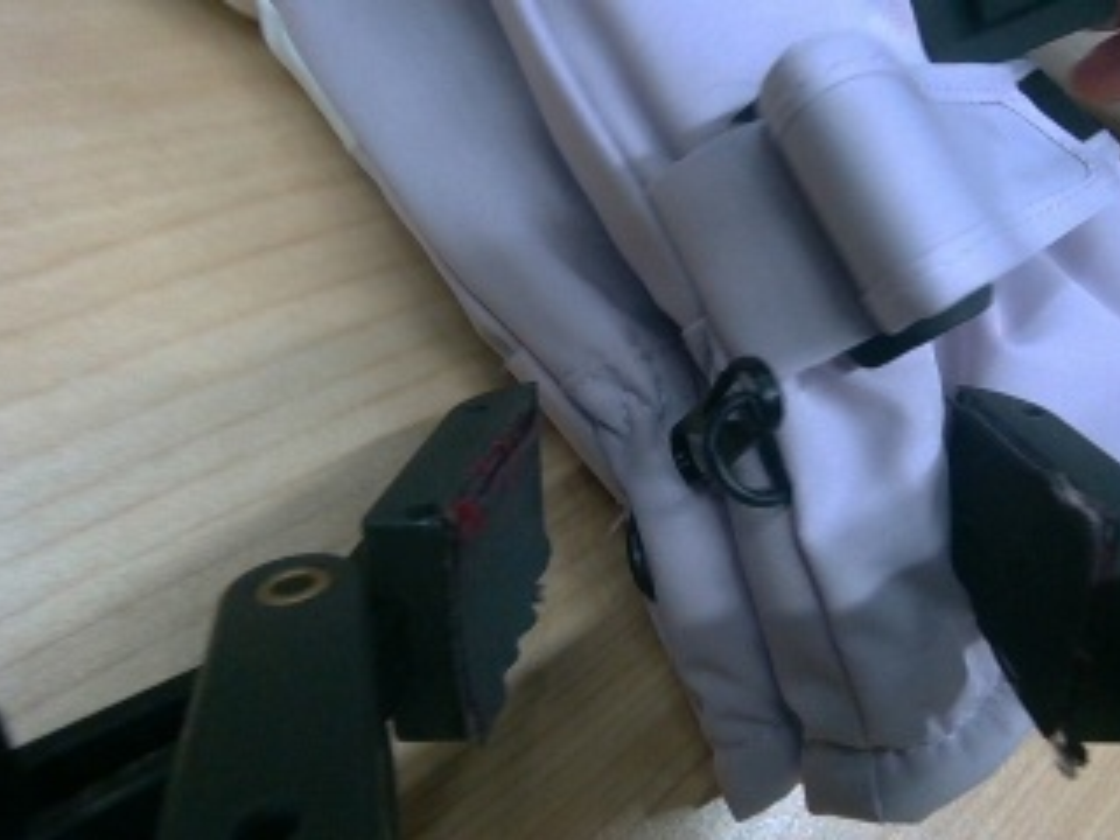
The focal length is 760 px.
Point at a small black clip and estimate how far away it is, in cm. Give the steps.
Pixel: (729, 425)
Endpoints: (723, 374), (733, 496)
Size in the image = sqrt((733 - 723)^2 + (496 - 374)^2) = 122 px
True size ≈ 1.4 cm
Depth = focal length * true size / size in the image = 760 * 1.4 / 122 = 8.7 cm
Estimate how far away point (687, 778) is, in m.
0.102
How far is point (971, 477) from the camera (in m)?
0.088
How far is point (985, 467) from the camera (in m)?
0.085
